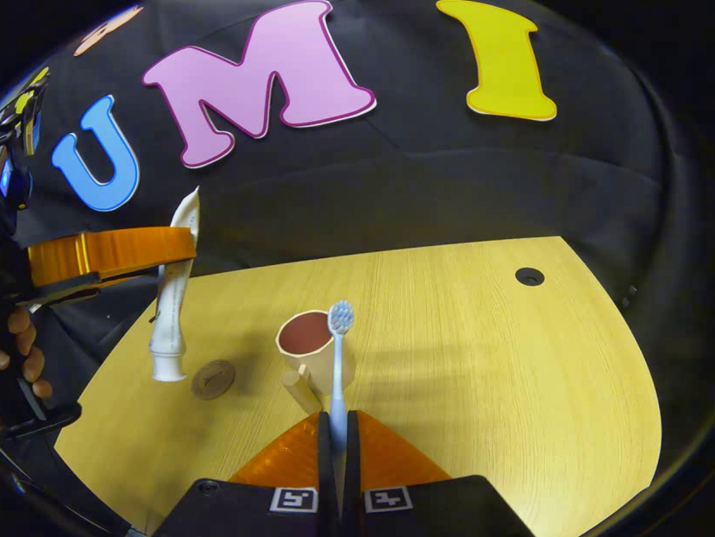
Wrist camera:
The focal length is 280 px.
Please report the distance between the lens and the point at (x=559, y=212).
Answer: 18.5 in
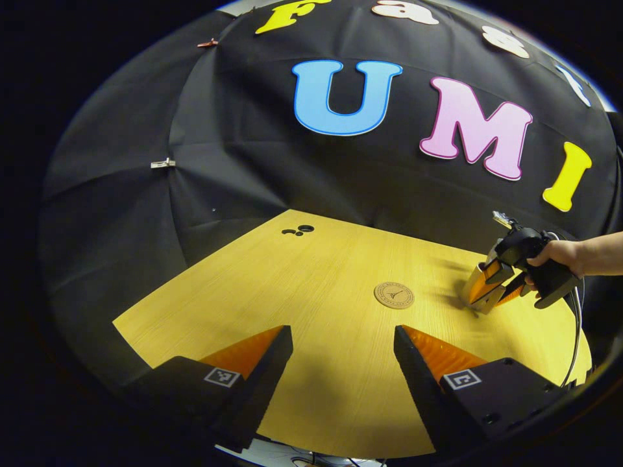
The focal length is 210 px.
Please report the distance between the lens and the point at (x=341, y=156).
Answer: 24.1 in
